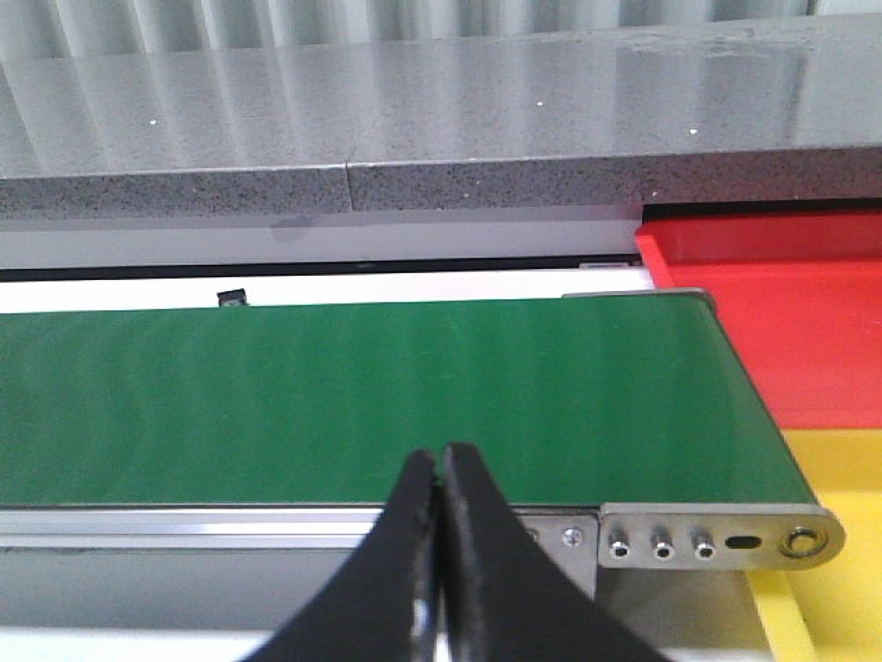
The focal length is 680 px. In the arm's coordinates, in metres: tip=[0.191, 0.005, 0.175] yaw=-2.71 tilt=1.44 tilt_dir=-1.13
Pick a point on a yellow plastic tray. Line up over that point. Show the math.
Yellow plastic tray: at (822, 613)
Going straight down, the gripper lands: below the image
Gap right in the image ≈ 0.131 m
Gap up in the image ≈ 0.096 m
Image right, in the arm's axes = (cos(yaw), sin(yaw)) = (cos(-2.71), sin(-2.71)) = (-0.908, -0.418)
Image up, in the arm's axes = (-sin(yaw), cos(yaw)) = (0.418, -0.908)
Move = gap right × image right + gap up × image up = 0.131 × (-0.908, -0.418) + 0.096 × (0.418, -0.908) = (-0.079, -0.142) m
New position = tip + move = (0.191, 0.005) + (-0.079, -0.142) = (0.112, -0.137) m
Length of the move = √((-0.079)² + (-0.142)²) = 0.162 m
Lined up to begin with (within 0.02 m)? 0.162 ≥ 0.02, so no
